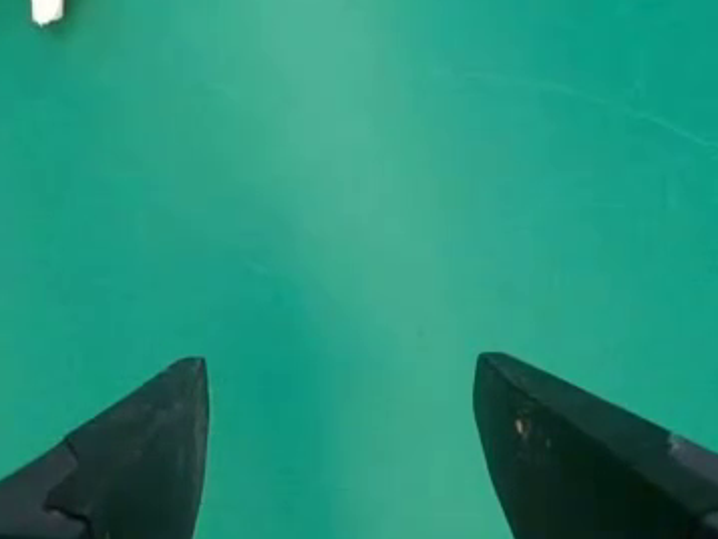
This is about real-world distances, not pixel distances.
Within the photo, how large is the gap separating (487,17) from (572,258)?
11.7cm

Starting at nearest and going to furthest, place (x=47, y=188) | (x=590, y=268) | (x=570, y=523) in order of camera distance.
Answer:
1. (x=570, y=523)
2. (x=47, y=188)
3. (x=590, y=268)

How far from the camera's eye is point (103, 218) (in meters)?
0.28

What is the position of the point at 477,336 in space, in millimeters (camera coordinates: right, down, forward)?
(52, 30, 302)

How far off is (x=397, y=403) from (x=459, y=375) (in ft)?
0.10

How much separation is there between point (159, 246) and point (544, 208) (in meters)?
0.17

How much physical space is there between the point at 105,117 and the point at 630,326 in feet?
0.84

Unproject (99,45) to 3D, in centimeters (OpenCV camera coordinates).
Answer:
(-11.8, -10.2, 28.2)

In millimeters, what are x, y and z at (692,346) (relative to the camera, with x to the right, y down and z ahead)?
(150, 35, 316)

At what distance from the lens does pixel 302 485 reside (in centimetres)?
28.8

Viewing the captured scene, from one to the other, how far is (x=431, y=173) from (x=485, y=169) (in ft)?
0.08

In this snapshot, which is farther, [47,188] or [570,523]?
[47,188]

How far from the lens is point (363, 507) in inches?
11.47

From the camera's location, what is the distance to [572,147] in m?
0.31

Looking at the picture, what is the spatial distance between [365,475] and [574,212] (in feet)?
0.50

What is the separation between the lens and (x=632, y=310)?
312mm

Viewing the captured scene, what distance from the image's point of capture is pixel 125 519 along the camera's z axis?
0.218 feet

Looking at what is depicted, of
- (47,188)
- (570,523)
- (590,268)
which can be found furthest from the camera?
(590,268)

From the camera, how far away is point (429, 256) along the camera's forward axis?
0.30 m

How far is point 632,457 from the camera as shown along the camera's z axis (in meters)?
0.07

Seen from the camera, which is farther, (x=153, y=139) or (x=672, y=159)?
(x=672, y=159)

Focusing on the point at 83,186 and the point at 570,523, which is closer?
the point at 570,523

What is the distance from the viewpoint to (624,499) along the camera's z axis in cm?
7.0
